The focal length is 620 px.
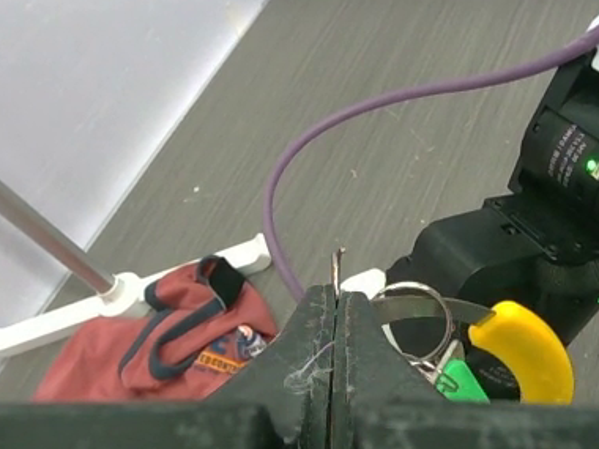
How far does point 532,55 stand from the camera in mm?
682

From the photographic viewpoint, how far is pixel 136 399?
0.577m

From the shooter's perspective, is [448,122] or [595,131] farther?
[448,122]

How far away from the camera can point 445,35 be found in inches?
30.00

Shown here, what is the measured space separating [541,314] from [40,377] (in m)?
0.591

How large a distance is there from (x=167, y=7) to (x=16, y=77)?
0.240m

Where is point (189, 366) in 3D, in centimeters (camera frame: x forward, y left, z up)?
(57.6, 10.0, -13.1)

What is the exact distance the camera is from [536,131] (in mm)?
281

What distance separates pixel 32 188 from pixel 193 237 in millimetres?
203

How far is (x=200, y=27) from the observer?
90.9cm

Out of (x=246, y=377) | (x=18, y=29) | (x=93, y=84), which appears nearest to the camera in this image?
(x=246, y=377)

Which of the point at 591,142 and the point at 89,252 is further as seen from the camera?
the point at 89,252

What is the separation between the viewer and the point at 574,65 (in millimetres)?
265

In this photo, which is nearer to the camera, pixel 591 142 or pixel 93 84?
pixel 591 142

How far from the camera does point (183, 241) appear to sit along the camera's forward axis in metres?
0.733

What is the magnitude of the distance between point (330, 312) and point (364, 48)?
737 millimetres

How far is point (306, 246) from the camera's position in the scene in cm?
65.2

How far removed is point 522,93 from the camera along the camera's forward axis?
0.654 metres

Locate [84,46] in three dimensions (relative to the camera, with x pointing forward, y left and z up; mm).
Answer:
(771, 262, 218)

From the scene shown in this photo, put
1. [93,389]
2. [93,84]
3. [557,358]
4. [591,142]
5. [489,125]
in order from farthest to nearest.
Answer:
[93,84] > [489,125] > [93,389] > [591,142] > [557,358]

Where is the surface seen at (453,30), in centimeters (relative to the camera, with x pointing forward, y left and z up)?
(76.3, -19.3, 24.3)

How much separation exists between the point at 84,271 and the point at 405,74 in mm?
431

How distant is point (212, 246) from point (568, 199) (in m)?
0.490
